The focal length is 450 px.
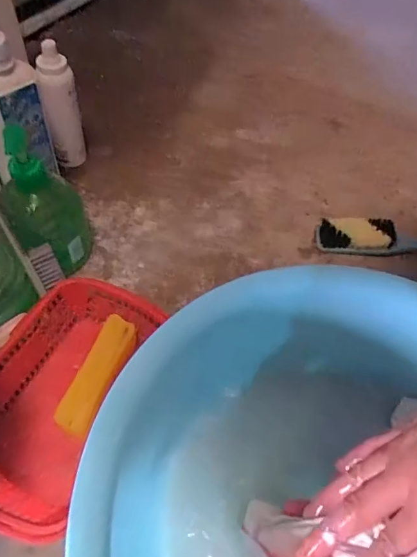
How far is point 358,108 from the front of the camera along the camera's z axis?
0.721 metres

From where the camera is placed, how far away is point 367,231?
1.787 ft

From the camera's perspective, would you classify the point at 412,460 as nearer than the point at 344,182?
Yes

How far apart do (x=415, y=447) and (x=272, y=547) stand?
4.86 inches

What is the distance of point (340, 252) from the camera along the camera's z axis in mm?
554

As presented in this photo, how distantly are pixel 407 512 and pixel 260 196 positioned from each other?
426mm

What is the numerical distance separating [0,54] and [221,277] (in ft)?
1.005

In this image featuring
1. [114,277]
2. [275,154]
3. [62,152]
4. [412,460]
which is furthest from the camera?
[275,154]

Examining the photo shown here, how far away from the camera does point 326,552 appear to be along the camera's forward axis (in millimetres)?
270

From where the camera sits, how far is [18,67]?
0.423 meters

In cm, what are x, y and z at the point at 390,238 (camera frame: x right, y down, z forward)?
(21.9, -4.8, 53.7)

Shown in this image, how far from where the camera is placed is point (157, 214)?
0.566 meters

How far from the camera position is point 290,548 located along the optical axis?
0.947ft

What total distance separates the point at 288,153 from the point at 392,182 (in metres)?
0.155

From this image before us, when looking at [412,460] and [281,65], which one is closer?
[412,460]

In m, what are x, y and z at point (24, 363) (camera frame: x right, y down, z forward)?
(-0.180, 0.083, 0.434)

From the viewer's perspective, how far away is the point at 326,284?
0.374 m

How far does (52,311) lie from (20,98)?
206mm

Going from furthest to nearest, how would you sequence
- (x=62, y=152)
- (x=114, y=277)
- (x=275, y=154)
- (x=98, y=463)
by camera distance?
(x=275, y=154) → (x=62, y=152) → (x=114, y=277) → (x=98, y=463)

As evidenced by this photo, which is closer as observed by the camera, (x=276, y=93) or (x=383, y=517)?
(x=383, y=517)

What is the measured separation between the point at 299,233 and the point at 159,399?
0.304 m

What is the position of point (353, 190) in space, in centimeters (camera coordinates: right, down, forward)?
(19.9, -12.1, 61.5)

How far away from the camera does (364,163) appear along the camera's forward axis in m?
0.652
